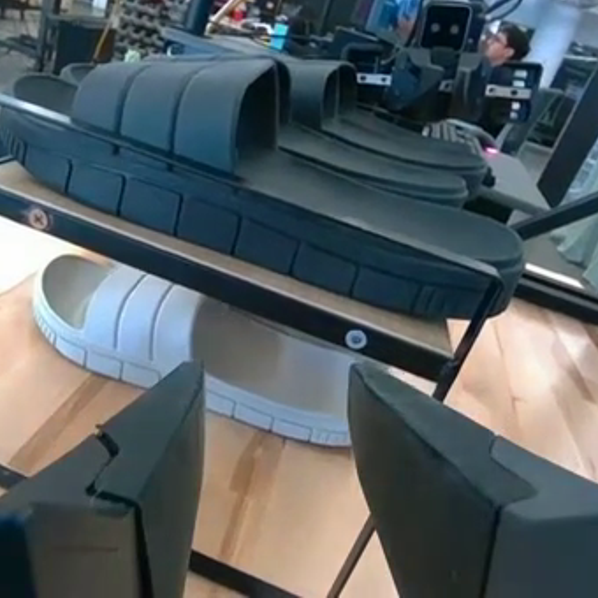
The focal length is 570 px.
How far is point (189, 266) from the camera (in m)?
0.216
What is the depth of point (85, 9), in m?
3.387
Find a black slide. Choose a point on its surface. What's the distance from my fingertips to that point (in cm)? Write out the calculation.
Where the fingertips would meet: pixel (279, 386), depth ≈ 11.0 cm
Black slide: pixel (164, 157), depth ≈ 21.2 cm
Forward = object depth − fingertip depth = 21.2 − 11.0 = 10.2 cm
Right of the fingertips ≈ -3.3 cm
Down from the fingertips ≈ -6.7 cm
Distance = √(forward² + right² + down²) = √(10.2² + (-3.3)² + (-6.7)²) = 12.6 cm
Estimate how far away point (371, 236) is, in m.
0.205
